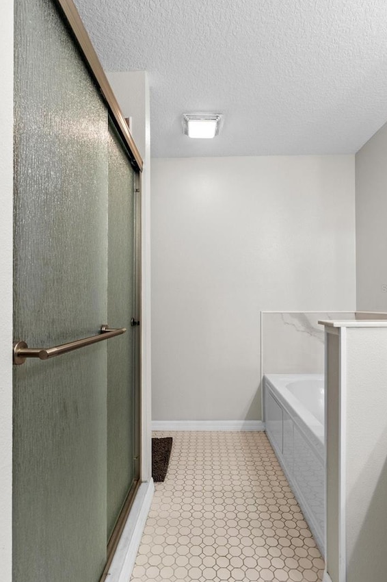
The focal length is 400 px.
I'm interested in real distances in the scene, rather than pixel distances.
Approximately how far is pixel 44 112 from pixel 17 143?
183 millimetres

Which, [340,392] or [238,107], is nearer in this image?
[340,392]

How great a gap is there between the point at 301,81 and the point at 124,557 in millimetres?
2497

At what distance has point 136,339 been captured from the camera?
7.16 ft

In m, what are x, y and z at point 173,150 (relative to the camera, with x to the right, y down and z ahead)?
(-0.17, -1.16, 3.27)

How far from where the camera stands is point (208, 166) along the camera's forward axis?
3.43 meters

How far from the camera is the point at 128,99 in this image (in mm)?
2188

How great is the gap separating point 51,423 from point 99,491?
560 mm

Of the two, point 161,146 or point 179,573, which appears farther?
point 161,146

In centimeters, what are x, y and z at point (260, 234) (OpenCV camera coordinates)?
(58, -49, 340)

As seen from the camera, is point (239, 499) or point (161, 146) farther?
point (161, 146)

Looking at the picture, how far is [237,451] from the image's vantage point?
289 cm

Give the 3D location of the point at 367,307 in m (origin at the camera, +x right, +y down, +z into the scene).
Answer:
(1.37, 0.13, 3.09)

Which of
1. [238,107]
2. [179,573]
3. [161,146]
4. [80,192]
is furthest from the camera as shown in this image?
[161,146]

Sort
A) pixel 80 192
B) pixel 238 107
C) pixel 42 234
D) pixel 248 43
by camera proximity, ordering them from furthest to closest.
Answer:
pixel 238 107
pixel 248 43
pixel 80 192
pixel 42 234

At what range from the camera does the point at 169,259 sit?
3427 millimetres

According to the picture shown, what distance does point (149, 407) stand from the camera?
230 cm

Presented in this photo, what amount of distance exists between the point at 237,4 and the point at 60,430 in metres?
1.77

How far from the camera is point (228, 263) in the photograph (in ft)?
11.2

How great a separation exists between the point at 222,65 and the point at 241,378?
236 cm

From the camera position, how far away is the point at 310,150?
328cm

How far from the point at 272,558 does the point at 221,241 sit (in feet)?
7.64

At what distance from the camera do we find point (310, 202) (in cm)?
339
